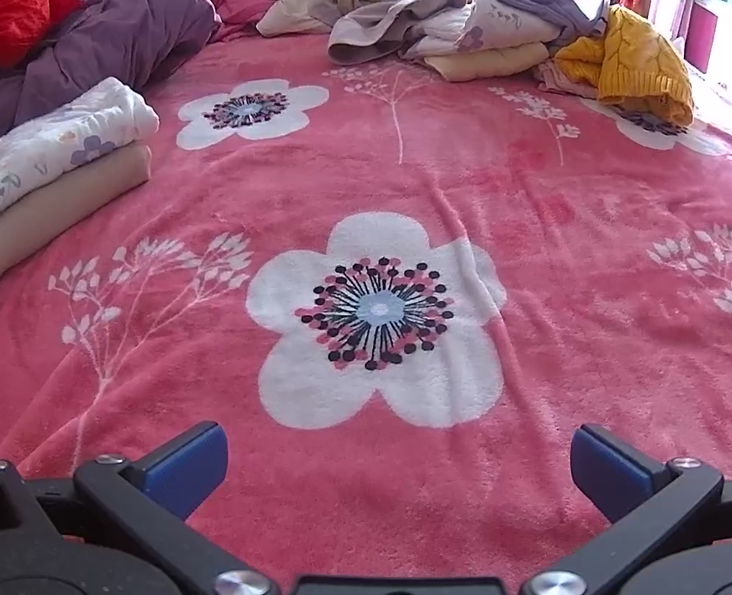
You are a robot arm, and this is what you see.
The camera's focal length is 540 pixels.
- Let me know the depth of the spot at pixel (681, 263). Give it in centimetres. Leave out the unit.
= 44.6
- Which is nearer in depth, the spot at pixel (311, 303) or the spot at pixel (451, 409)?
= spot at pixel (451, 409)
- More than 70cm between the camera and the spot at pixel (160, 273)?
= no
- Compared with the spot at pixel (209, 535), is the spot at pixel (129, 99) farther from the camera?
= yes
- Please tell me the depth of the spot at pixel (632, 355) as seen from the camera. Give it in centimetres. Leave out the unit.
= 37.6
